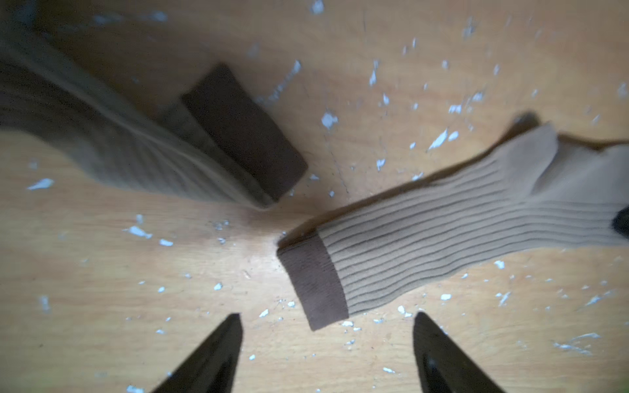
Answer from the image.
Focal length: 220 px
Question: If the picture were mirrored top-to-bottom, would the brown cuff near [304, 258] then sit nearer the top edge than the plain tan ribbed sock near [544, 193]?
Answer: yes

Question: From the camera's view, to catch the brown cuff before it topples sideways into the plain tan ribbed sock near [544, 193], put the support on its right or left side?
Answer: right

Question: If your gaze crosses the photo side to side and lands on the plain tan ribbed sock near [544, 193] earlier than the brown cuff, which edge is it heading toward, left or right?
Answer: left

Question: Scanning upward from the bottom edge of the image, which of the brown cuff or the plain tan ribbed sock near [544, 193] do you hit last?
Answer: the plain tan ribbed sock

